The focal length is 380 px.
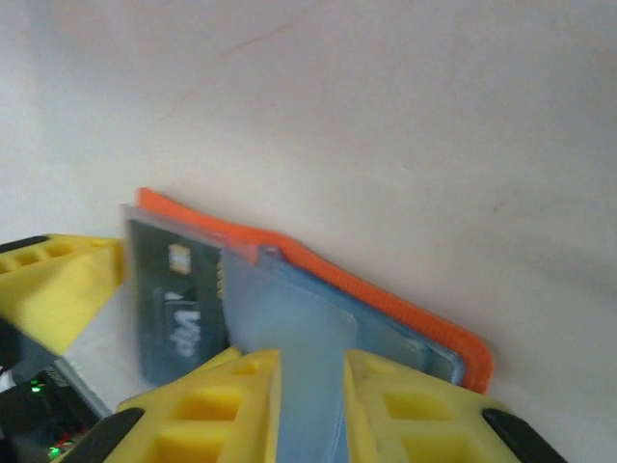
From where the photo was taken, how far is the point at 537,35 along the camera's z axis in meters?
0.07

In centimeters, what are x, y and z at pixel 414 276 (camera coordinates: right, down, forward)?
(2.9, 1.2, 10.1)

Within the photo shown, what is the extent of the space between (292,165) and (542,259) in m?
0.07

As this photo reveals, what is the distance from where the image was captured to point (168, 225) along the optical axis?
146 millimetres

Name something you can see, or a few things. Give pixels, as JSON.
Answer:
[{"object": "clear sleeve", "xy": [290, 319]}]

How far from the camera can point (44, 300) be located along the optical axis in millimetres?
161

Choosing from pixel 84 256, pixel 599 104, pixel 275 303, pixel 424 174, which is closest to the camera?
pixel 599 104

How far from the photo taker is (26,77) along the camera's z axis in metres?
0.22

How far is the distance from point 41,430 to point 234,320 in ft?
0.92

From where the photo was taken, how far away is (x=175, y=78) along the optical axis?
0.460 feet

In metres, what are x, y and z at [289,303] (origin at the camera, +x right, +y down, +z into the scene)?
(-0.005, 0.023, 0.120)

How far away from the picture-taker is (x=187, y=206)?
0.508 feet

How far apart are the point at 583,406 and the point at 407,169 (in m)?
0.07

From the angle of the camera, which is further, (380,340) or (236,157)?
(236,157)

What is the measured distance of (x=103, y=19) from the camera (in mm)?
159

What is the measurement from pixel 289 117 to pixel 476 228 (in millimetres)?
61

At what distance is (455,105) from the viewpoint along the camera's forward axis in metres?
0.09

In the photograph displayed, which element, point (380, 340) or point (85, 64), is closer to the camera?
point (380, 340)
